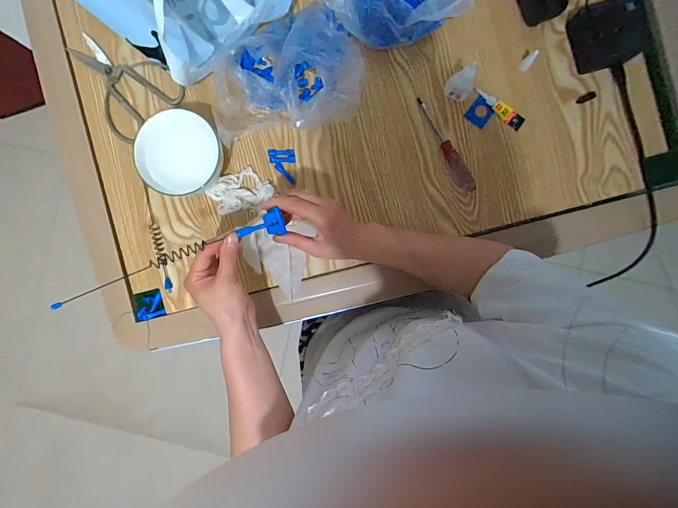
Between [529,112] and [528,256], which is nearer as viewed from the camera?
[528,256]

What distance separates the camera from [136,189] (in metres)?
0.493

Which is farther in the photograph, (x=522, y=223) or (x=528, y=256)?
(x=522, y=223)

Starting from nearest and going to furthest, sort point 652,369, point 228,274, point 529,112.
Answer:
point 652,369 → point 228,274 → point 529,112

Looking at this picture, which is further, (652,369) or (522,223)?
(522,223)

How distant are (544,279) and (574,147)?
259mm

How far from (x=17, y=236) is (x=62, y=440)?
0.934 m

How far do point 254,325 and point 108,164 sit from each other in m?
0.342

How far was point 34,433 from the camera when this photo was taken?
149.7cm

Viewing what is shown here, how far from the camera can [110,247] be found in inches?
20.02

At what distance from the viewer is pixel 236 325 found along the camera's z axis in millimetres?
378

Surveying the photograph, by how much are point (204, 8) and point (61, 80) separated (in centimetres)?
24.3

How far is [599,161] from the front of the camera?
47.4 cm

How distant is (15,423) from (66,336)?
17.40 inches

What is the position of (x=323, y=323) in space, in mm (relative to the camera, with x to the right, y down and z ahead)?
(-31, 135, 641)

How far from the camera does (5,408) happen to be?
148.5cm

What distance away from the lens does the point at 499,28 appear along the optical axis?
1.559 feet

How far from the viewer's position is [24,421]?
4.907 feet

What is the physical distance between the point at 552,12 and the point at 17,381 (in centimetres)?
220.1

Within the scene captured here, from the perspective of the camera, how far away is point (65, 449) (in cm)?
150.9

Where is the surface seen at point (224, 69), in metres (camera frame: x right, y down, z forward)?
(-0.156, -0.251, 0.451)

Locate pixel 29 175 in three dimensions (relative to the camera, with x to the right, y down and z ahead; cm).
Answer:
(-128.8, -32.7, 137.5)

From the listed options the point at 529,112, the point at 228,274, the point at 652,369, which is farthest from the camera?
the point at 529,112
